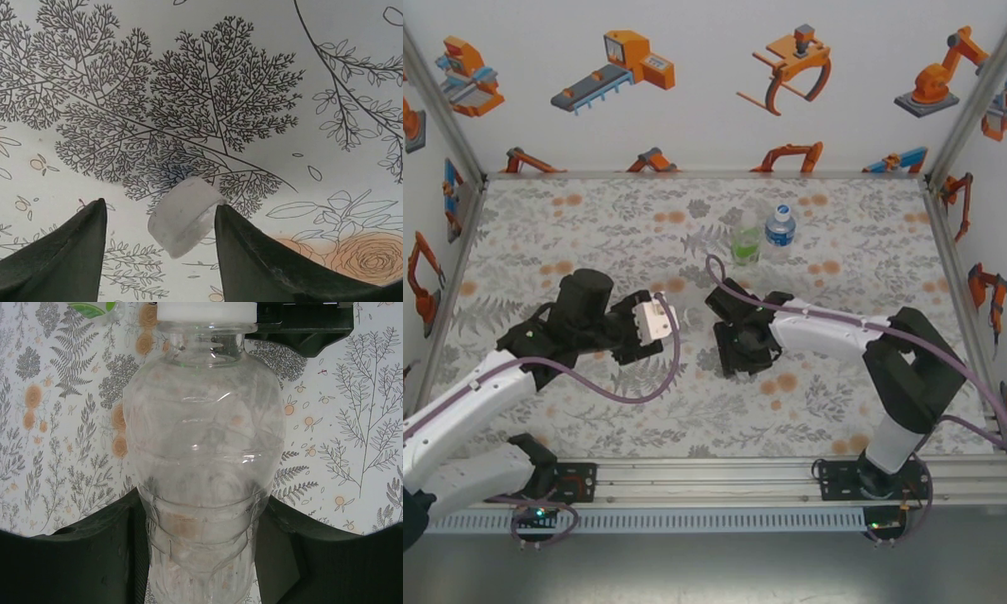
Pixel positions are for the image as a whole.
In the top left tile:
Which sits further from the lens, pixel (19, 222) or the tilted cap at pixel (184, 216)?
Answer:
It's pixel (19, 222).
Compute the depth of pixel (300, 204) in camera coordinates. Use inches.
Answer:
Roughly 6.2 in from the viewpoint.
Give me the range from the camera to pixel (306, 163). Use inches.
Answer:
Pixel (306, 163) sits about 5.7 in away.
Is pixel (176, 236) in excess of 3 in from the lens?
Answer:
Yes
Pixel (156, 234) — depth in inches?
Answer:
About 5.5 in from the camera.
